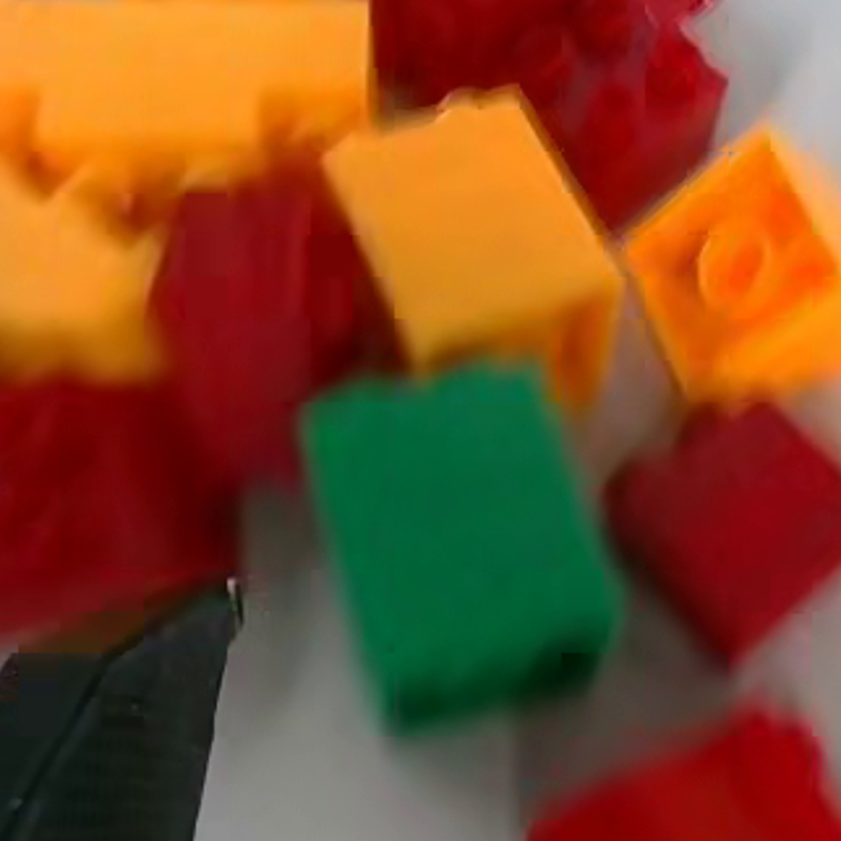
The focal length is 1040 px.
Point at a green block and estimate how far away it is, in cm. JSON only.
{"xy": [466, 541], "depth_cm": 12.3}
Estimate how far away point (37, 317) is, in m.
0.131
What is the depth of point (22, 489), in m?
0.128
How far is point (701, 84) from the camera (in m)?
0.175
